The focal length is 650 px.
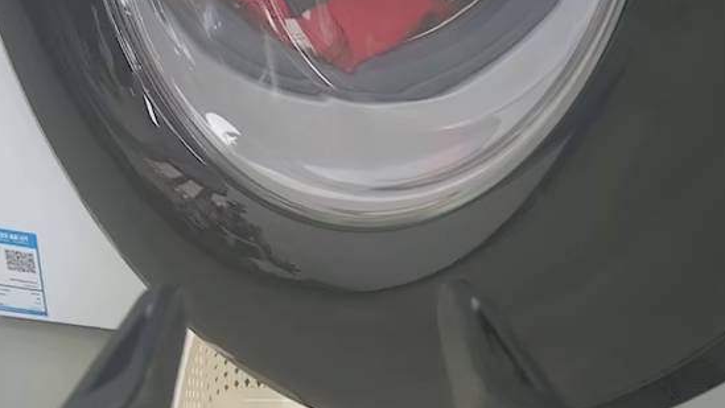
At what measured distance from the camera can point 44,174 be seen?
512mm

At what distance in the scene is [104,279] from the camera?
580 millimetres

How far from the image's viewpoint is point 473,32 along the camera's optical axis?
1.625ft

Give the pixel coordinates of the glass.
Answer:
[378,4]

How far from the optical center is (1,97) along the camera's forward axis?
470 millimetres

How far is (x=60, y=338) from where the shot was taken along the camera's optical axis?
0.622m

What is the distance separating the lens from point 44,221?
1.768ft

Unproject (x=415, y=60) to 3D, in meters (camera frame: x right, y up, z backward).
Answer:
(0.039, 0.110, -0.506)

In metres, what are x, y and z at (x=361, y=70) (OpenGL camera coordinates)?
(-0.002, 0.103, -0.508)

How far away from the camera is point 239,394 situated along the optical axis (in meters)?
0.613

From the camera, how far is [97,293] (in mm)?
592
